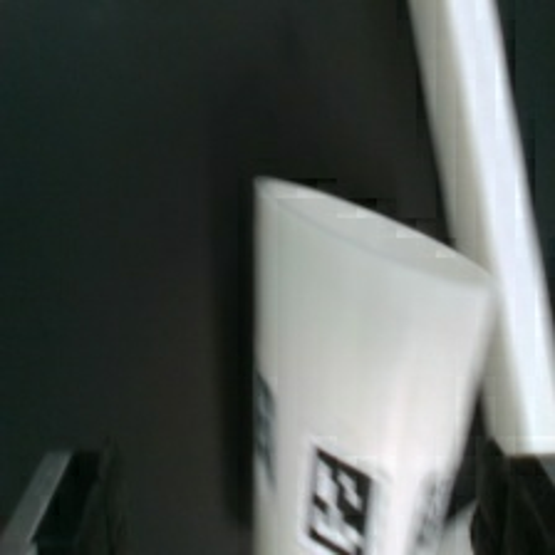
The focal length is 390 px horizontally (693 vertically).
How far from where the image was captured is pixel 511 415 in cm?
18.8

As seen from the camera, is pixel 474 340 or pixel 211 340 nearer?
pixel 474 340

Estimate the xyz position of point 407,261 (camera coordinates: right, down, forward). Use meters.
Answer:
(0.039, -0.002, 0.121)

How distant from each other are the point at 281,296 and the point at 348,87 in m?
0.087

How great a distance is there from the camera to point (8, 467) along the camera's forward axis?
0.586 feet

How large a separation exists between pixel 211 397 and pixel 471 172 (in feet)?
0.447

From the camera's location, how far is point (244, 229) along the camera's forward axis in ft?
0.618

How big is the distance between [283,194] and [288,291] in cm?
2.9

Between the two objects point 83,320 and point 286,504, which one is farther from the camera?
point 83,320

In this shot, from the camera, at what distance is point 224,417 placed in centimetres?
19.2

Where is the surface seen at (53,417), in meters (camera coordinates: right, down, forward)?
(-0.105, 0.037, 0.180)

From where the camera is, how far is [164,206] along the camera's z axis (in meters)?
0.182

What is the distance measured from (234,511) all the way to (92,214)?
0.104 metres

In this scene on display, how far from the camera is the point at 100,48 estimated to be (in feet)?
0.571

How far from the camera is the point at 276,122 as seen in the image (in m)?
0.188

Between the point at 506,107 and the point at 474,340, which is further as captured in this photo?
the point at 506,107

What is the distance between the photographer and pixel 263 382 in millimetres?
147
